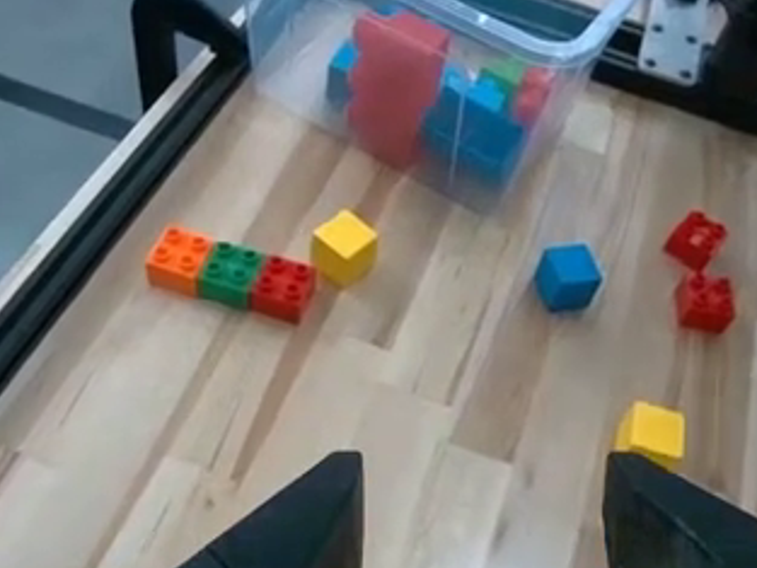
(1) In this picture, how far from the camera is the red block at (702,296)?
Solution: 516 mm.
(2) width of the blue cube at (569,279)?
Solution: 41 mm.
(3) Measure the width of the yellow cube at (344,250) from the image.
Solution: 40 mm.
